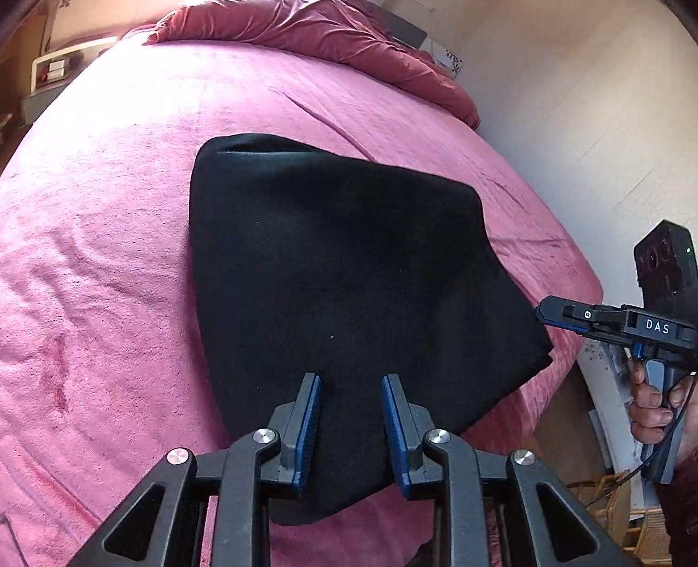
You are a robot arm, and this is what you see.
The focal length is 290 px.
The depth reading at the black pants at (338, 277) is 16.4 cm.
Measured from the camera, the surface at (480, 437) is 21.3 cm away.
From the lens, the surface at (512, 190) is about 77.7 cm away.
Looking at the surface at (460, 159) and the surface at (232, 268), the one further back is the surface at (460, 159).
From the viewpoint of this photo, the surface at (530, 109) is 139.6 cm away.
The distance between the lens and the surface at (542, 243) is 61.9 cm.
